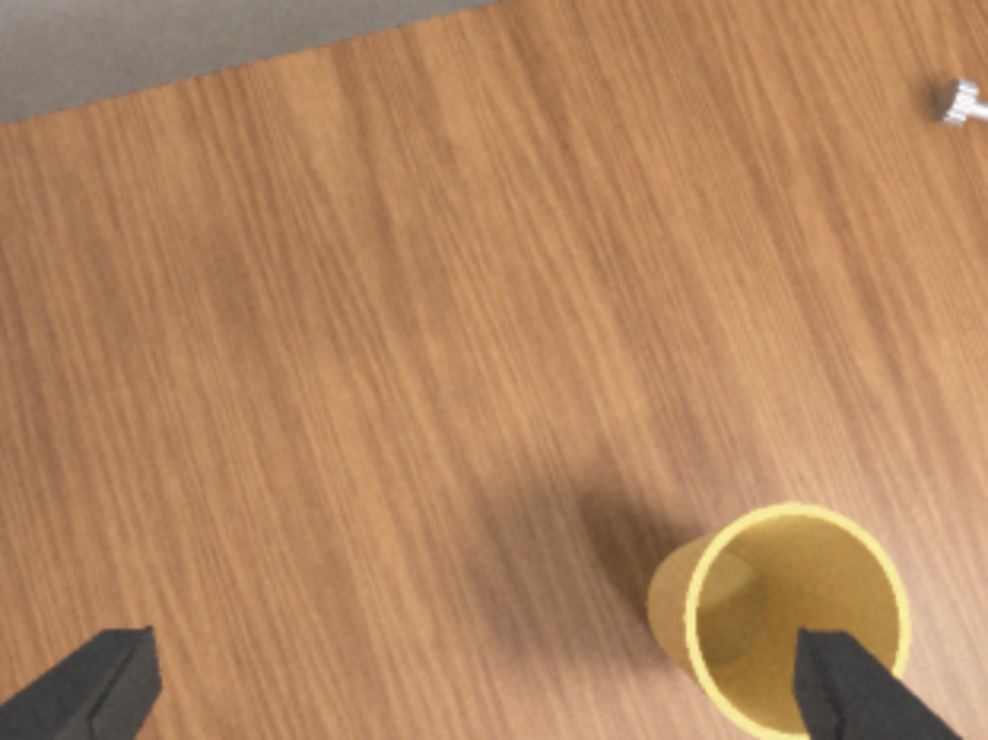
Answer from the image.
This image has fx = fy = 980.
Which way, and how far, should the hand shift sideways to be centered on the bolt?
181 mm right to line up with the bolt.

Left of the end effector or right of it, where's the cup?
Right for the cup.

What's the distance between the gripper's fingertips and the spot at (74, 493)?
My estimate: 244 mm.

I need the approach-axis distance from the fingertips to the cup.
Approximately 185 mm.

